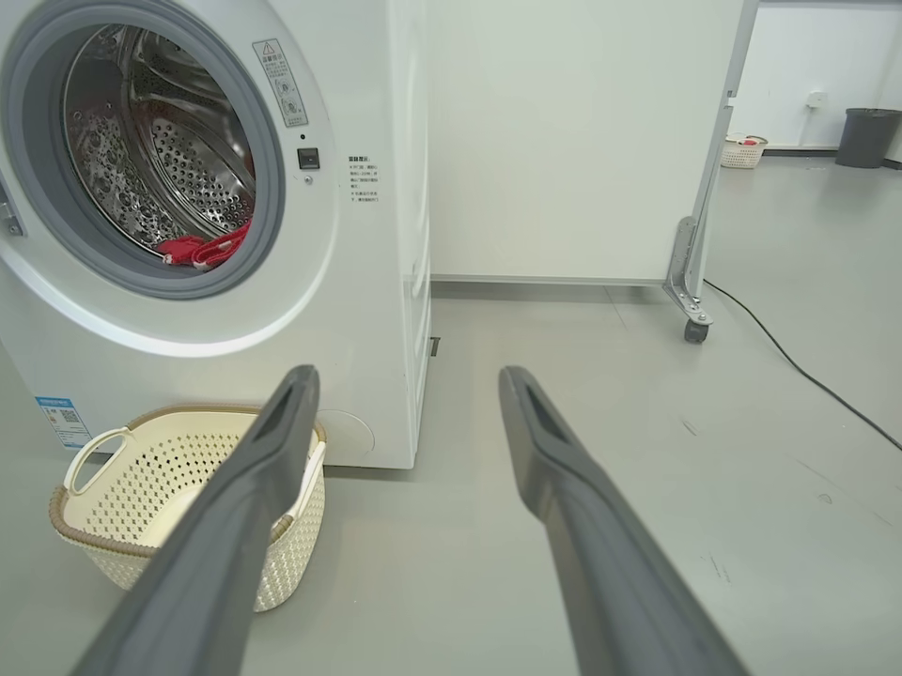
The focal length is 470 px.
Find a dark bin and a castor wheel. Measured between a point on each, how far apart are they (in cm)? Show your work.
Dark bin: at (868, 136), depth ~ 213.6 cm
Castor wheel: at (695, 330), depth ~ 94.7 cm
Offset across the image ~ 196.0 cm
Depth offset = 213.6 - 94.7 = 118.9 cm
Distance = sqrt(offset across the image**2 + depth offset**2) = sqrt(196.0**2 + 118.9**2) = 229.2 cm
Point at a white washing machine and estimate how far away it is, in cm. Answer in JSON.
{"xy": [353, 311], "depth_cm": 52.7}
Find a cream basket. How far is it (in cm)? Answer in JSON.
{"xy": [164, 494], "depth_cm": 63.7}
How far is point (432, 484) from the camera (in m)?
0.66
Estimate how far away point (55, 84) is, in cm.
50.6
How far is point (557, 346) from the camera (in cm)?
97.6
